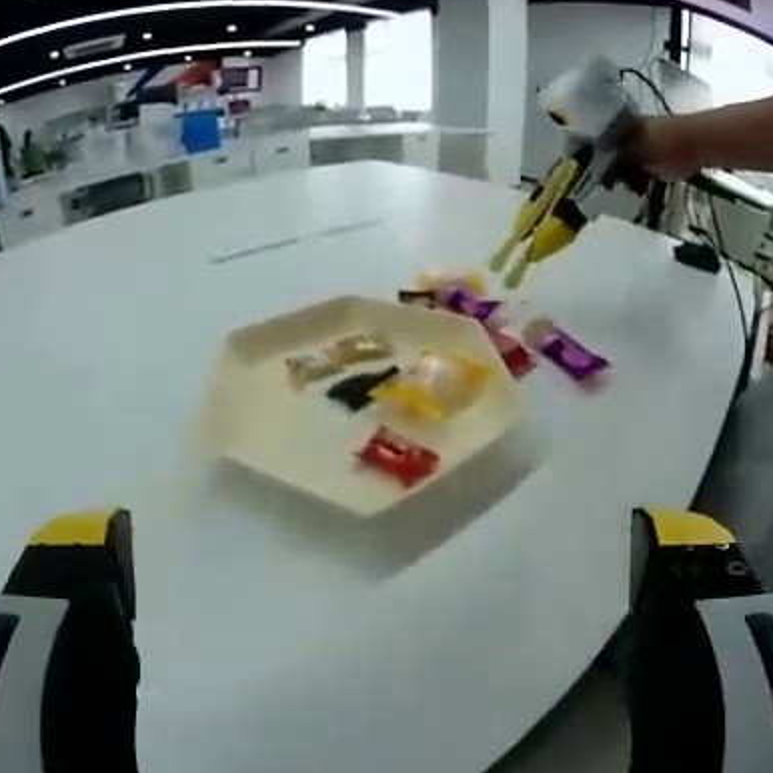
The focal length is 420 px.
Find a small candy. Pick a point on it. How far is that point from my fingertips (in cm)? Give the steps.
Where the fingertips would meet: pixel (368, 495), depth ≈ 12.4 cm
Small candy: pixel (393, 455), depth ≈ 23.1 cm
Ahead = object depth - fingertip depth = 23.1 - 12.4 = 10.7 cm
Right of the fingertips ≈ 1.2 cm
Down from the fingertips ≈ 1.9 cm
Straight-line distance = √(ahead² + right² + down²) = √(10.7² + 1.2² + 1.9²) = 10.9 cm
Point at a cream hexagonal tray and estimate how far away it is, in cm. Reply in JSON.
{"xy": [291, 435], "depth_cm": 25.9}
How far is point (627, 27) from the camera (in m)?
3.072
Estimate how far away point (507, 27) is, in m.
3.357
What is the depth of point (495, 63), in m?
3.467
